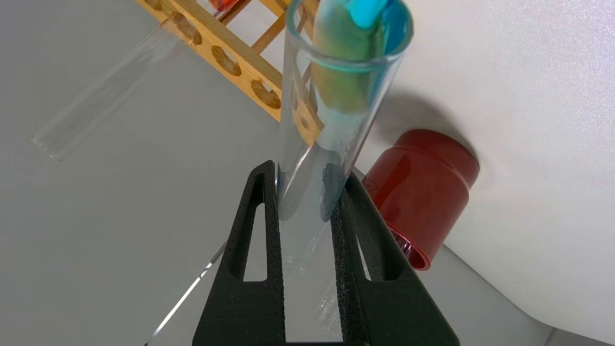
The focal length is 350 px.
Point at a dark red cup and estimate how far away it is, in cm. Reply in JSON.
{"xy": [420, 179], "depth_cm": 25.7}
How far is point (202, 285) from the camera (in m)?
0.39
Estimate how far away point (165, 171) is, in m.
0.40
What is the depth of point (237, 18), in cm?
32.8
